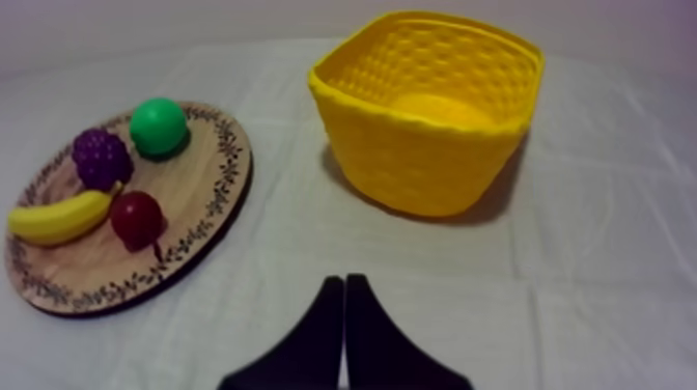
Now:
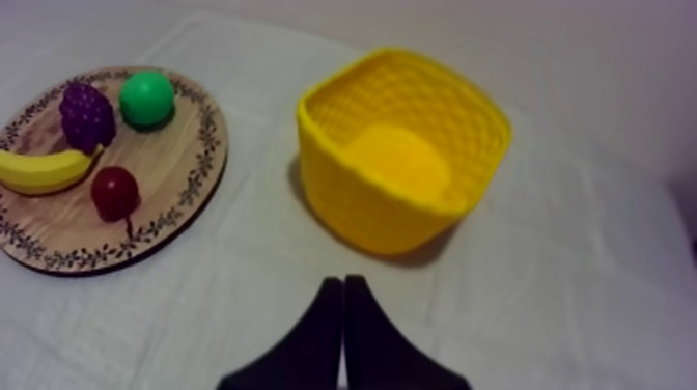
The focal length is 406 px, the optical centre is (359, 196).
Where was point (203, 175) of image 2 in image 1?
[229, 182]
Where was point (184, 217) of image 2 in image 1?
[214, 226]
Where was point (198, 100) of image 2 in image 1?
[212, 118]
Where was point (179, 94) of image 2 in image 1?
[193, 118]
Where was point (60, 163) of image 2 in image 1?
[77, 205]
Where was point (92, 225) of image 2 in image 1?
[120, 259]
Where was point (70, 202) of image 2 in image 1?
[95, 243]
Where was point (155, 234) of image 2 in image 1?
[186, 251]
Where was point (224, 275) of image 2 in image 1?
[270, 278]
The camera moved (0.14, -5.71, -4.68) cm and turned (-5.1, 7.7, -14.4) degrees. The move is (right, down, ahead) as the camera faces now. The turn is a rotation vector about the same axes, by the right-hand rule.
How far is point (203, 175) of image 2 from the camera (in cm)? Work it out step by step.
In image 1: (229, 182)
Lens distortion: too large to triangulate
Depth by eye ~ 38.0 cm
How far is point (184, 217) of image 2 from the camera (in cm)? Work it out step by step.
In image 1: (214, 226)
Lens distortion: too large to triangulate
Depth by eye ~ 34.7 cm
